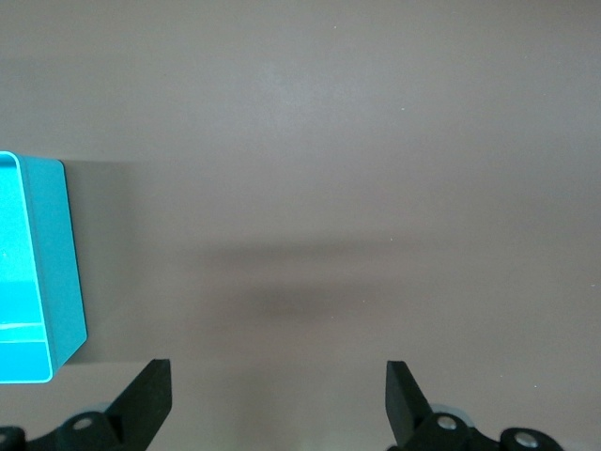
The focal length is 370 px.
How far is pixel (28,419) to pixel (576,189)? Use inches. 39.6 in.
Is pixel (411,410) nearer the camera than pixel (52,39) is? Yep.
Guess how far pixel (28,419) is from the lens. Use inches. 25.7 in.
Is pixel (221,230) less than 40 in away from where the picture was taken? Yep.
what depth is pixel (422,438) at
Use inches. 3.9 in.
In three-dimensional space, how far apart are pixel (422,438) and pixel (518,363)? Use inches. 25.2 in.
